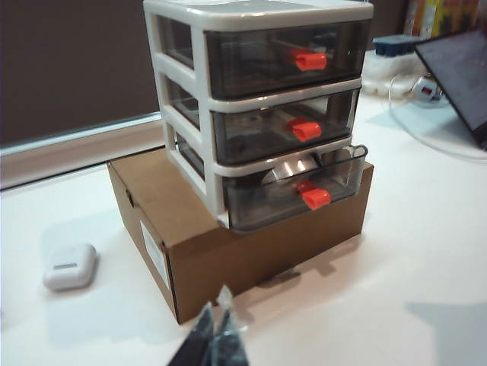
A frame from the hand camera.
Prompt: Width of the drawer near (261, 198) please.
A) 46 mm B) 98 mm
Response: A)

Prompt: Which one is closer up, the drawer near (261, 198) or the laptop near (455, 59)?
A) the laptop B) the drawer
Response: B)

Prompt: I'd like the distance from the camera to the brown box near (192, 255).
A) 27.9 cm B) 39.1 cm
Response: A)

